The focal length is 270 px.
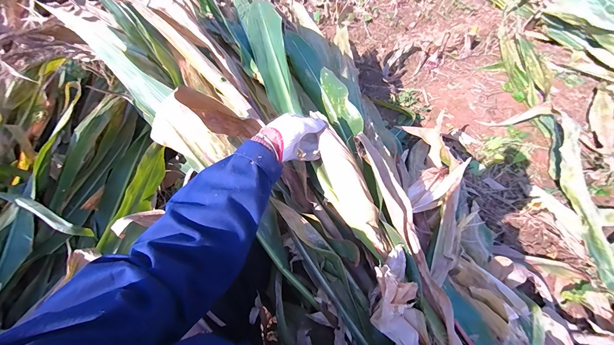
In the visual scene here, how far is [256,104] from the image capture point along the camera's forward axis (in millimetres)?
649

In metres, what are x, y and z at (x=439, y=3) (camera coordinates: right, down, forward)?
(0.812, -1.036, 1.680)

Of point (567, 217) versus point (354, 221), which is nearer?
point (354, 221)

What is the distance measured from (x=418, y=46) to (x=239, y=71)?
43.14 inches

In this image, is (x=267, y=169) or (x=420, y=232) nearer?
(x=267, y=169)

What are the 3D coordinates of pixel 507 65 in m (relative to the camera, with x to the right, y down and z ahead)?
(0.966, -0.516, 1.320)

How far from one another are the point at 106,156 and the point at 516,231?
4.684 feet

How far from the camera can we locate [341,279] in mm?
507

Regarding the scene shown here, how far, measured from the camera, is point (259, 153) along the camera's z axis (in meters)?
0.438

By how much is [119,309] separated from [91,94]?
3.856 ft

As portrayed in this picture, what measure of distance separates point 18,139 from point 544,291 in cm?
161.4

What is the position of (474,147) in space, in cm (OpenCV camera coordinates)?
(66.6, -9.8, 108.7)

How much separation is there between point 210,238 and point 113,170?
0.708 meters

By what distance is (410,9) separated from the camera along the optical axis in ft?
5.531

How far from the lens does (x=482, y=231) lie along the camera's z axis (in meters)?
0.871

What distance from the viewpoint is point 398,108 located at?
3.835ft

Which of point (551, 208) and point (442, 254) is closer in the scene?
point (442, 254)

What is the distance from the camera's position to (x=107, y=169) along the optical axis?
878mm

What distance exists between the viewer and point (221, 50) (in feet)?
2.214

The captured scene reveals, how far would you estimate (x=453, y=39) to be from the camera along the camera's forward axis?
4.850ft

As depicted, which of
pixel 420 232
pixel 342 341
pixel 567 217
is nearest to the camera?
pixel 342 341

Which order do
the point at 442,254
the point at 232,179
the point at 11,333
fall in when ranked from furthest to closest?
the point at 442,254 → the point at 232,179 → the point at 11,333

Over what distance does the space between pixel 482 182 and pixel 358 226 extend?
74.9 cm
